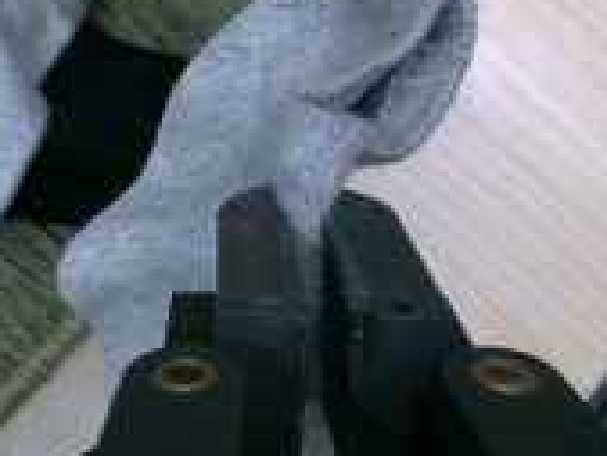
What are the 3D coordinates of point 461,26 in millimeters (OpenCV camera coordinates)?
(24, -31, 120)

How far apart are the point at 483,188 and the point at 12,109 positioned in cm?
20.3

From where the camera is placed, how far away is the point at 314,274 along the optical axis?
10.7 centimetres

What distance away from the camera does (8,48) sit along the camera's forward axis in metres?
0.264

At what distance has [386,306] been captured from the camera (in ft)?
0.261

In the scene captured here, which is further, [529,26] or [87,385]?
[529,26]

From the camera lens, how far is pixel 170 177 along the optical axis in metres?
0.161

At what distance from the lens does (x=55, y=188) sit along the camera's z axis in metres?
0.286

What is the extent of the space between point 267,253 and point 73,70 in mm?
225

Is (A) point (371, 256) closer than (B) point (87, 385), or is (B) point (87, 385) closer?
(A) point (371, 256)

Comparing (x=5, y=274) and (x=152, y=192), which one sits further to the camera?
(x=5, y=274)

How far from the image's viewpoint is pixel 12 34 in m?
0.272

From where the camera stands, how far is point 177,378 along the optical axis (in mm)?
72

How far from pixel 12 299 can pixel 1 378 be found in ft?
0.107

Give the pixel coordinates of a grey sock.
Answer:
[281,134]

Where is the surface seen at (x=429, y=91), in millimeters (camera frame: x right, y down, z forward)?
(20, -22, 125)

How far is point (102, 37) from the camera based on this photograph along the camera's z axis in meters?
0.313
